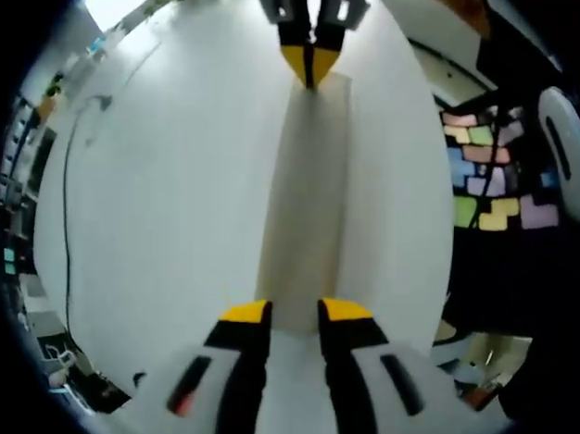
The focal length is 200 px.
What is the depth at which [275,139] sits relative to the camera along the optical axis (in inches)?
6.70

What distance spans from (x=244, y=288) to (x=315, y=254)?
0.065 m

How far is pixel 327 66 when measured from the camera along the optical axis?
0.120m

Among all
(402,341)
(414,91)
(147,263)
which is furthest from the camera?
(414,91)

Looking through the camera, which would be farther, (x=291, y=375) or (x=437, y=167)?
(x=437, y=167)

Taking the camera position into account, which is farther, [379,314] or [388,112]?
[388,112]

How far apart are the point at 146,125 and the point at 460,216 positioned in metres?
0.420

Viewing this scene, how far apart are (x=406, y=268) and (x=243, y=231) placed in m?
0.145

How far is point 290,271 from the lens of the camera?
136 mm

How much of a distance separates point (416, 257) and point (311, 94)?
0.178 metres

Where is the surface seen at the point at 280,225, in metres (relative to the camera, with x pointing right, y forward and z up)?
(-0.007, 0.142, -0.006)

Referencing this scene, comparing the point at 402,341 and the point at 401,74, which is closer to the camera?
the point at 402,341

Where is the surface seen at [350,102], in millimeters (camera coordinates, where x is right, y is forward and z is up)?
(64, 175, 124)

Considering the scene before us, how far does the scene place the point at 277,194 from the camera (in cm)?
14.8

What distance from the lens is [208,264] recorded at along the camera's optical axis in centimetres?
15.4

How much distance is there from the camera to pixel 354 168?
162mm

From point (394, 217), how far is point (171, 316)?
0.755 feet

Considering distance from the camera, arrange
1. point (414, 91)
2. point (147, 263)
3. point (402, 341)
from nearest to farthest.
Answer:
point (402, 341) → point (147, 263) → point (414, 91)

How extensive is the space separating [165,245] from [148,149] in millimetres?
123

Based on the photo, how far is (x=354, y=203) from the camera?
0.157 meters

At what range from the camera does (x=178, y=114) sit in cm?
18.5

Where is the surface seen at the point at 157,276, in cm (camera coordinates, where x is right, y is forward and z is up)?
(-13.3, 15.4, -5.9)

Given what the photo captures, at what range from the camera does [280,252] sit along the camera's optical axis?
0.454ft
